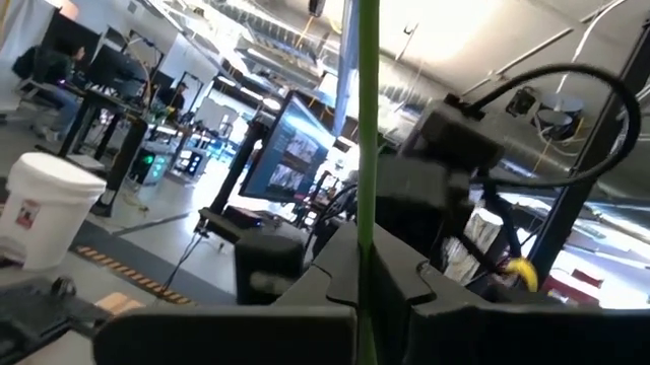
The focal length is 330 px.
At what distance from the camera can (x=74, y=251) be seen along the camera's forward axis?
221.1 centimetres

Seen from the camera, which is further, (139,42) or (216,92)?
(216,92)

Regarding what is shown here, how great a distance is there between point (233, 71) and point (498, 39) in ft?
13.117

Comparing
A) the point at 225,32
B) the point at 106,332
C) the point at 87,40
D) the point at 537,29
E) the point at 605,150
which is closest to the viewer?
the point at 106,332

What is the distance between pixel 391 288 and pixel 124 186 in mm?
4482

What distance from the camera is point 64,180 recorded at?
71.29 inches

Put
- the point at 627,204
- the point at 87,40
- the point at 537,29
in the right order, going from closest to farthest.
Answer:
1. the point at 537,29
2. the point at 627,204
3. the point at 87,40

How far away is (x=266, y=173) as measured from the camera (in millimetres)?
1223

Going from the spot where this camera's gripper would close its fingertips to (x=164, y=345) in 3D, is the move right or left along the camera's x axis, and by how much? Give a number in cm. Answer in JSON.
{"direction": "left", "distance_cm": 2.8}

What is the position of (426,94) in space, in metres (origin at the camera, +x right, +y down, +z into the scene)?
(1.230, -1.138, 4.103)

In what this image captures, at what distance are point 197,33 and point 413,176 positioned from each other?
5698mm

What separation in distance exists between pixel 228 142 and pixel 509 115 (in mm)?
4009

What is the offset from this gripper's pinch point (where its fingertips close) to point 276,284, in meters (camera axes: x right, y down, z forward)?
(-0.041, 0.042, 0.092)

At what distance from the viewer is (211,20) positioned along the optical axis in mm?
4833

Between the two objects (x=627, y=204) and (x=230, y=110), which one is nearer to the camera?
(x=627, y=204)

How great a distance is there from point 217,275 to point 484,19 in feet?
10.456

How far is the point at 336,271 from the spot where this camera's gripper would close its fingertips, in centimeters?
3.9

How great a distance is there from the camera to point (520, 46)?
284.0cm

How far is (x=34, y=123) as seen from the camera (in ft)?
13.497

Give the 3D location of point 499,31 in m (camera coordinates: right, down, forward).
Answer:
(1.486, -1.334, 2.823)

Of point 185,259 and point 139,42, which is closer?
point 185,259

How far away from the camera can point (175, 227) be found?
3.467 m

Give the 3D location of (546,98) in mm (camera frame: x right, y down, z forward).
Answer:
(1980, -786, 2943)

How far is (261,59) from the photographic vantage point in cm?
509.0

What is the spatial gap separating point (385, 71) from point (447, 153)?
4135 millimetres

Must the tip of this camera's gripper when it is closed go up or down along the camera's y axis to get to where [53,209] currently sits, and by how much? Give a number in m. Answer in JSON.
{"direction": "down", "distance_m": 0.114}

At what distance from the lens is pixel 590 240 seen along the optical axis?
4336mm
